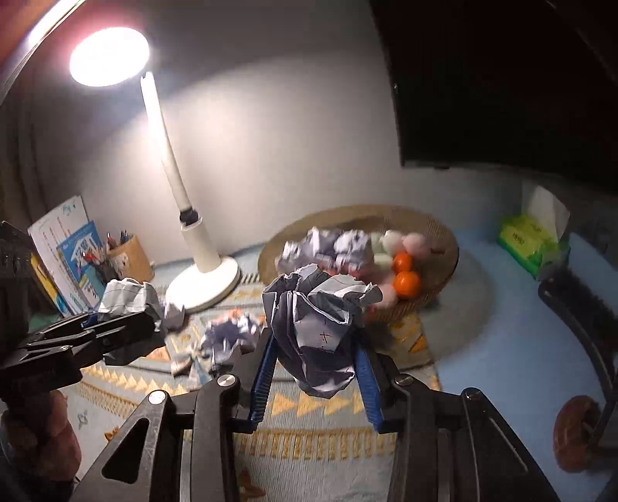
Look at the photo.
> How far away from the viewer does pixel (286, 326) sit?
110 mm
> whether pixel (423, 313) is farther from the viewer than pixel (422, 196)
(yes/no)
no
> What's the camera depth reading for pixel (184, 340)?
315 mm
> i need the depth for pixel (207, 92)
309 mm
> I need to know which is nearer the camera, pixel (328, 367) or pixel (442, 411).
pixel (442, 411)
